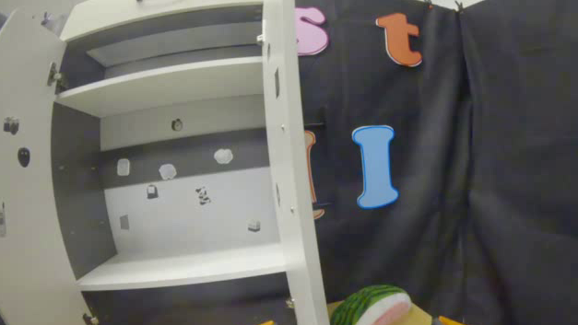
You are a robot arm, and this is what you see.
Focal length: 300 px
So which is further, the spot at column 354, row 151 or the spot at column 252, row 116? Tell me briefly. The more distant is the spot at column 354, row 151.
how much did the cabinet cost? Can't tell the cabinet's price from a photo.
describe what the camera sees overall An open white cabinet with shelves and small grey and black stickers or patches on its surfaces fills the left side. To the right is a dark curtain with large colorful letters on it, including a blue I and an orange t. At the bottom there's a green and pink item that looks like a watermelon slice, with bits of orange at the frame edge.
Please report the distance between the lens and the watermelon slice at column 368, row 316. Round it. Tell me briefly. About 28 inches from the camera.
